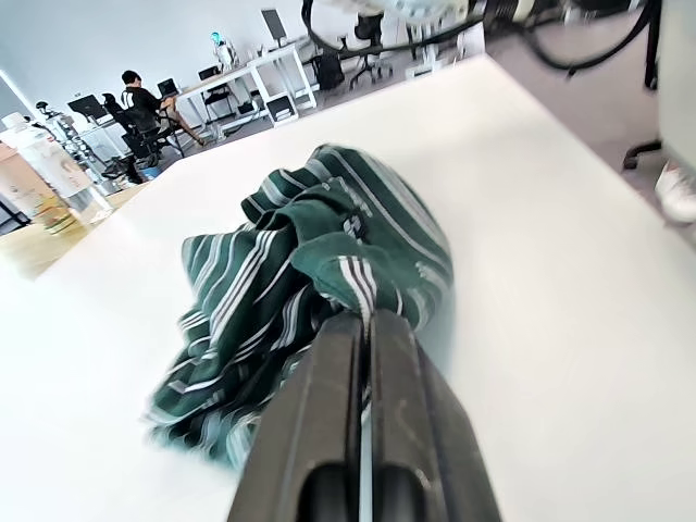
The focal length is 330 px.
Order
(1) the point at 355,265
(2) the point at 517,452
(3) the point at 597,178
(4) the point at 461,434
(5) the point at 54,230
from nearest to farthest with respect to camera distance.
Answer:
(4) the point at 461,434, (1) the point at 355,265, (2) the point at 517,452, (3) the point at 597,178, (5) the point at 54,230

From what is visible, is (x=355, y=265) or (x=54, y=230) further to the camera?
(x=54, y=230)

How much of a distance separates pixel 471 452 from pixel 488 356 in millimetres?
122

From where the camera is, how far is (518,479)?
0.130 m

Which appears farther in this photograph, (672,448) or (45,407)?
(45,407)

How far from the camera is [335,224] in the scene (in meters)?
0.140

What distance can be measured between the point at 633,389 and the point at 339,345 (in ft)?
0.465

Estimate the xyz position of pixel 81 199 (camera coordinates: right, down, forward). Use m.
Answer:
(-0.555, -0.172, 0.666)

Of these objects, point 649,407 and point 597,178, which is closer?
point 649,407

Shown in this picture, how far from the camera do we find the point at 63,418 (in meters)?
0.237

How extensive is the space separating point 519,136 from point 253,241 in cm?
29.8

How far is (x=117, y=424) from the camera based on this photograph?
0.716ft

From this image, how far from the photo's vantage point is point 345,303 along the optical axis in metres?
0.096

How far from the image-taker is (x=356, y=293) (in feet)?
0.307

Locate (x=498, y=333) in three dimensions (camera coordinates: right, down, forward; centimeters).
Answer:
(7.7, 2.6, 17.7)

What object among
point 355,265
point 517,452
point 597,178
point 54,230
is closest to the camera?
point 355,265

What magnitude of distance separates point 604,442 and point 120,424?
0.270 meters

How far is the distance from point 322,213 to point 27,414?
295 mm

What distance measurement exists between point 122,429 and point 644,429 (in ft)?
0.923

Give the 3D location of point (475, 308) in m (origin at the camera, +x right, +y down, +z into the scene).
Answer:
(0.070, 0.014, 0.193)

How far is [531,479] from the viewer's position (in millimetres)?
129

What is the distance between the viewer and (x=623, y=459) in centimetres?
12.3

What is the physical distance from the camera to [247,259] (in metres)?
0.147
